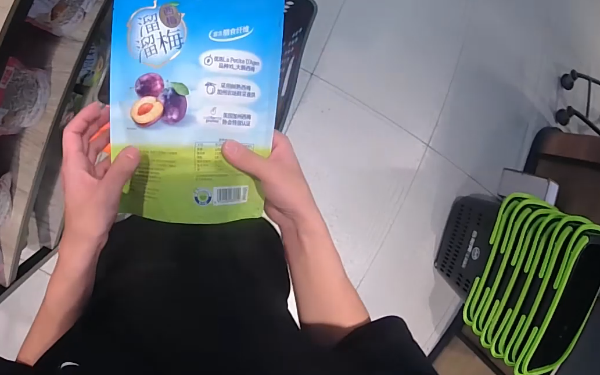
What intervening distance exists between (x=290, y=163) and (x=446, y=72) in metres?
1.409

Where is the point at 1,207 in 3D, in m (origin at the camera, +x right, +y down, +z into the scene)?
(-0.713, 0.048, 0.648)

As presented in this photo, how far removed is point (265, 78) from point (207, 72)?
0.196ft

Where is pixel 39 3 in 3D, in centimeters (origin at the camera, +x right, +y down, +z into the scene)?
(-49.7, -38.9, 51.2)

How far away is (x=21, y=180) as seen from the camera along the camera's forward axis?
70.9 centimetres

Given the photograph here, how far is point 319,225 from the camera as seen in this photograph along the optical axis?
1.254 ft

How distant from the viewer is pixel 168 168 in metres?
0.327

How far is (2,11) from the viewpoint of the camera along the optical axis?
0.353 m

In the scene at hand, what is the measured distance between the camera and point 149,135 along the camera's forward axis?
1.046ft

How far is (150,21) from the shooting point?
30.4 centimetres

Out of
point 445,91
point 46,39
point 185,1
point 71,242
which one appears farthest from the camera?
point 445,91

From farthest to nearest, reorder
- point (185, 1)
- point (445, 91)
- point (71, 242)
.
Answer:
point (445, 91) → point (185, 1) → point (71, 242)

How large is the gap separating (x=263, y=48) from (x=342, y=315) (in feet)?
0.998

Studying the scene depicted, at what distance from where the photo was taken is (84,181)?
0.283 meters

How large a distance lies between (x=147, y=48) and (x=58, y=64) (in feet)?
1.955

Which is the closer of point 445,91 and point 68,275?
point 68,275

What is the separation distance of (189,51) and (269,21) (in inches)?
3.40

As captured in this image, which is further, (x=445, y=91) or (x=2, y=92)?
(x=445, y=91)

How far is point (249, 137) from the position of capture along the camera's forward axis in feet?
1.161

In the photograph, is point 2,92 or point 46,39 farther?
point 46,39

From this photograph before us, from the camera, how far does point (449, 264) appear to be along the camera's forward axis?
1.558 m

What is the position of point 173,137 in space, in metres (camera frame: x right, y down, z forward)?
(-0.118, -0.048, 0.321)

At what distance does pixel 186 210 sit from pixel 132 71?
0.150 m
